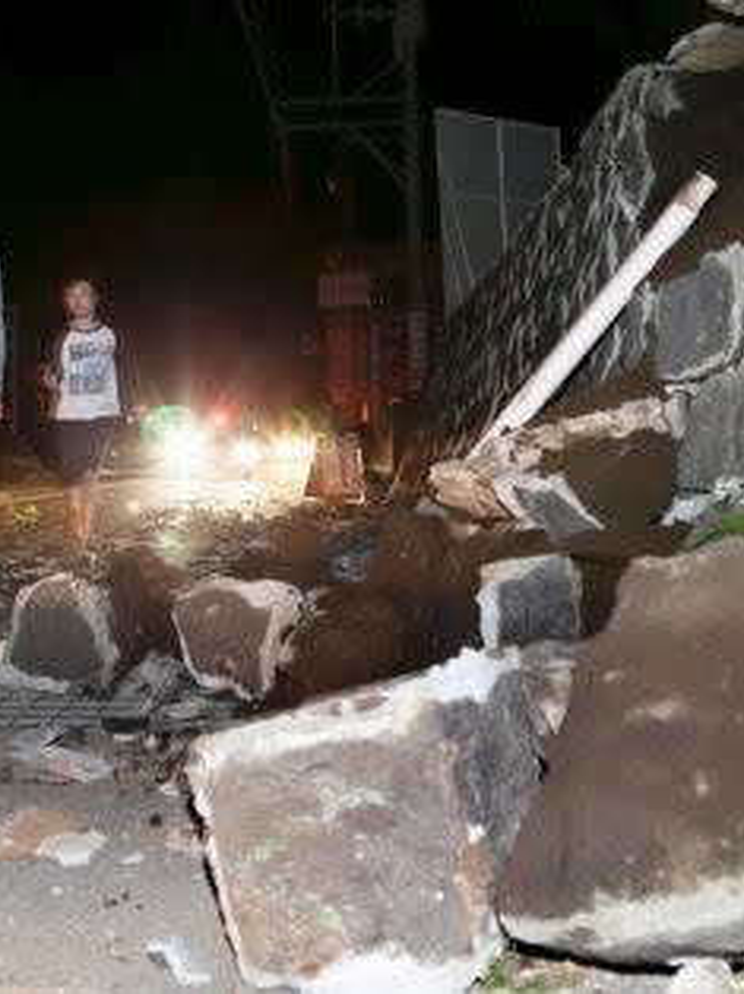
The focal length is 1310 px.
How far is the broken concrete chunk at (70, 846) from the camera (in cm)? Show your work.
Edge pixels: (33, 852), (104, 845)
True size ≈ 18.1 cm
Size in pixels = √((104 - 33)² + (852 - 845)²) = 71 px
Distance = focal length × true size / size in pixels = 1310 × 18.1 / 71 = 334.0 cm
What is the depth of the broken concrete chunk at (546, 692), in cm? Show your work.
Edge pixels: (539, 642), (555, 733)
True size ≈ 21.6 cm
Size in pixels = √((555 - 539)² + (733 - 642)²) = 92 px
Distance = focal length × true size / size in pixels = 1310 × 21.6 / 92 = 307.6 cm
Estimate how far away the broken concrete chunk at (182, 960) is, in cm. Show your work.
Edge pixels: (154, 940), (206, 985)
True size ≈ 14.2 cm
Size in pixels = √((206 - 154)² + (985 - 940)²) = 69 px
Distance = focal length × true size / size in pixels = 1310 × 14.2 / 69 = 269.6 cm
